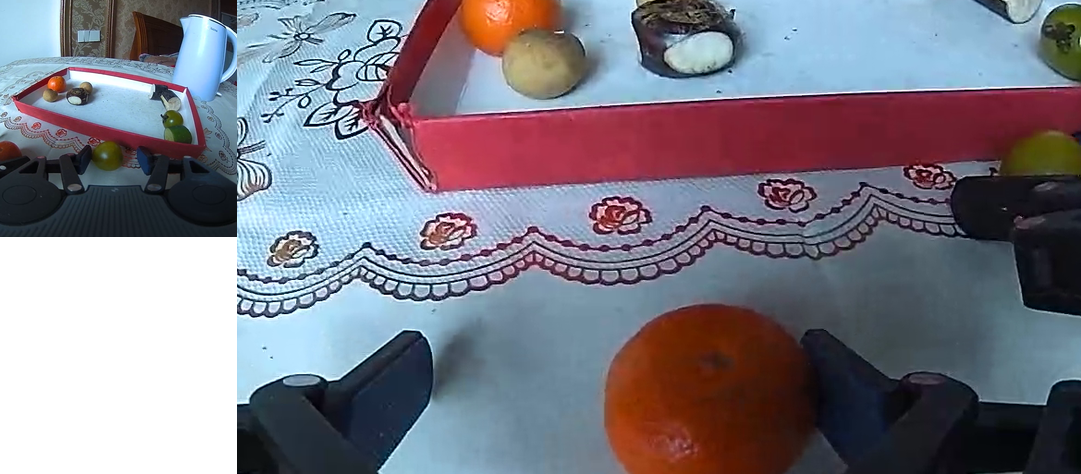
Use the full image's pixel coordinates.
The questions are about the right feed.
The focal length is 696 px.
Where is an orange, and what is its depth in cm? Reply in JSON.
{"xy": [710, 408], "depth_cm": 12.0}
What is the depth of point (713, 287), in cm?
18.6
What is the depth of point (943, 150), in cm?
21.5
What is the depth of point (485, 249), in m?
0.20
